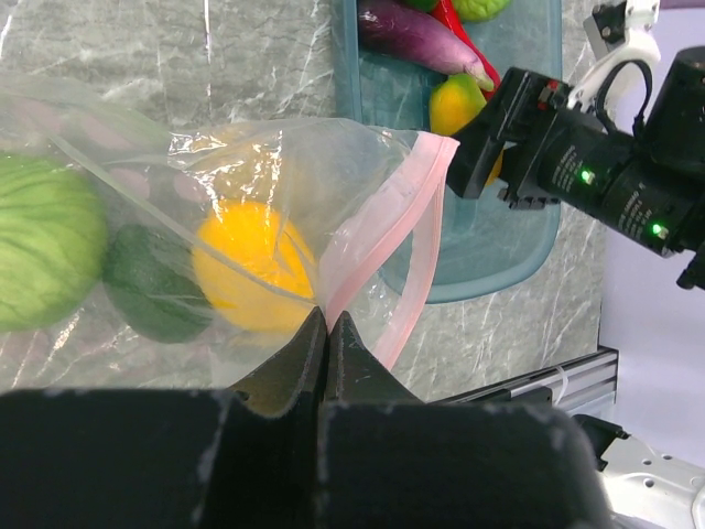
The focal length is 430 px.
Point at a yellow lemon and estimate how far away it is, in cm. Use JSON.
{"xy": [248, 231], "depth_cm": 25.0}
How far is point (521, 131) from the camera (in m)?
0.322
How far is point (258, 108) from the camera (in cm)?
35.5
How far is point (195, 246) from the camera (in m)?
0.253
